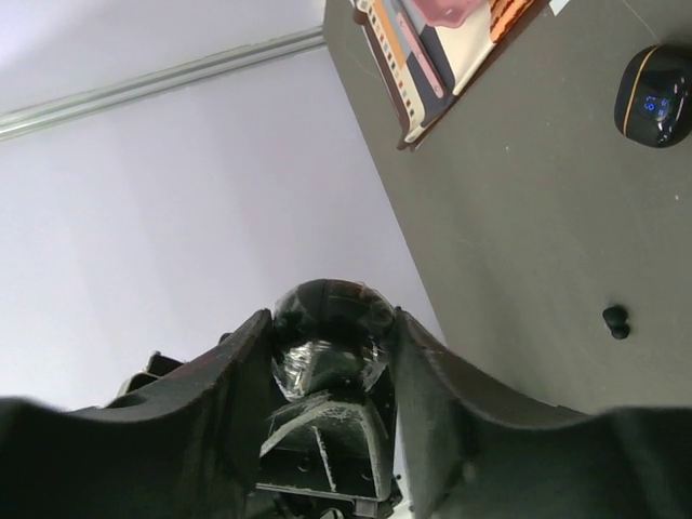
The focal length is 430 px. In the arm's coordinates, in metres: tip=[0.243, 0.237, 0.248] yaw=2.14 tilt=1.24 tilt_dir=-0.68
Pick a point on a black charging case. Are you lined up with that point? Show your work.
Black charging case: at (652, 105)
Spot straight below the gripper: right of the image
Error right in the image ≈ -0.067 m
Error up in the image ≈ -0.033 m
Image right, in the arm's axes = (cos(yaw), sin(yaw)) = (cos(2.14), sin(2.14)) = (-0.539, 0.842)
Image up, in the arm's axes = (-sin(yaw), cos(yaw)) = (-0.842, -0.539)
Move = error right × image right + error up × image up = -0.067 × (-0.539, 0.842) + (-0.033) × (-0.842, -0.539) = (0.064, -0.039) m
Target = tip + move = (0.243, 0.237) + (0.064, -0.039) = (0.307, 0.198) m
Distance to move = √(0.064² + (-0.039)²) = 0.075 m
Lined up (within 0.02 m)? 0.075 ≥ 0.02, so no
